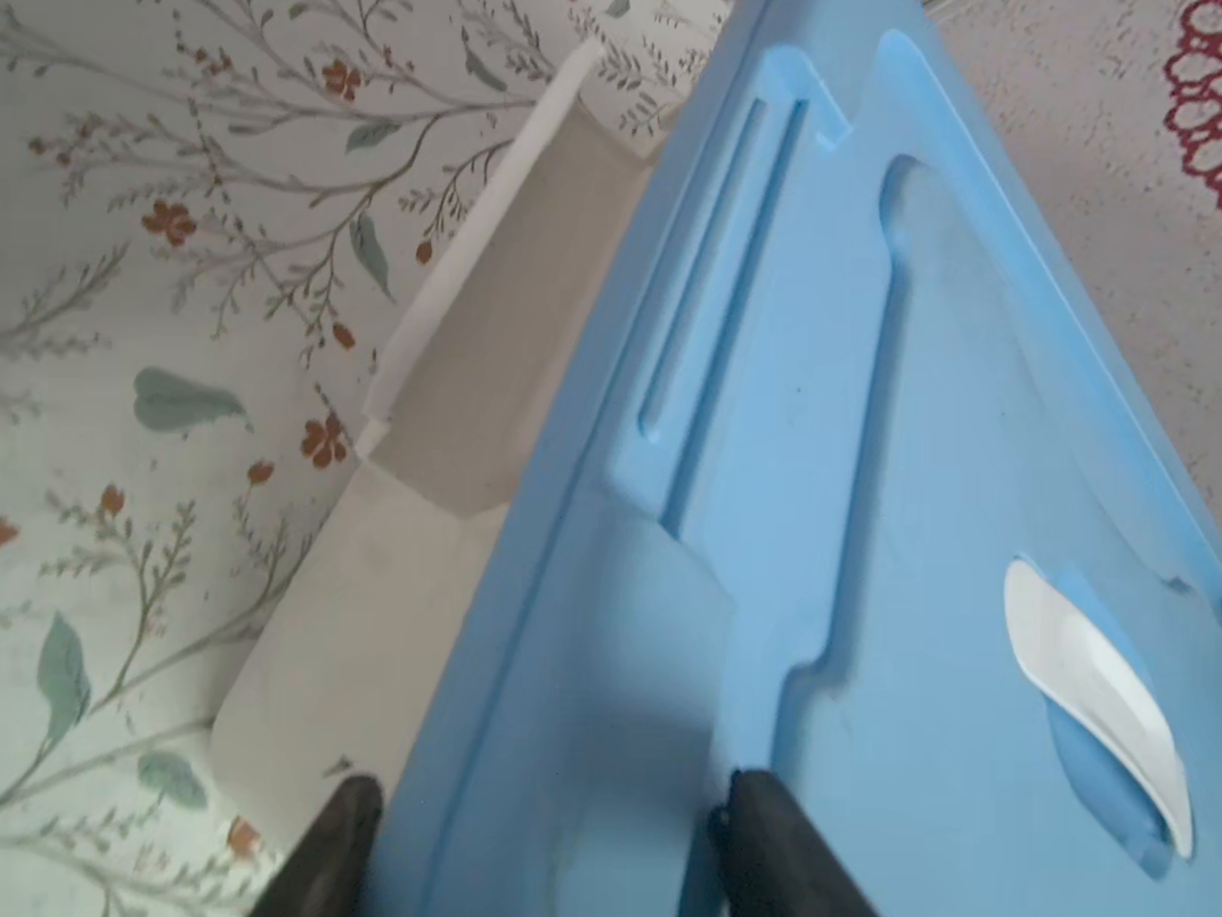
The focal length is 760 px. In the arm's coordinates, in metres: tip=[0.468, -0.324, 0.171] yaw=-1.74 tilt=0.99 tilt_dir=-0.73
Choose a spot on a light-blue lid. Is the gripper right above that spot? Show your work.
Light-blue lid: pixel (848, 418)
Spot straight below the gripper: (561, 822)
Offset right in the image ≈ 0.056 m
Offset up in the image ≈ 0.055 m
Image right, in the arm's axes = (cos(yaw), sin(yaw)) = (cos(-1.74), sin(-1.74)) = (-0.168, -0.986)
Image up, in the arm's axes = (-sin(yaw), cos(yaw)) = (0.986, -0.168)
Move = offset right × image right + offset up × image up = 0.056 × (-0.168, -0.986) + 0.055 × (0.986, -0.168) = (0.045, -0.064) m
New position = tip + move = (0.468, -0.324) + (0.045, -0.064) = (0.513, -0.388) m
Distance to move = √(0.045² + (-0.064)²) = 0.078 m
Lined up (within 0.02 m)? 0.078 ≥ 0.02, so no
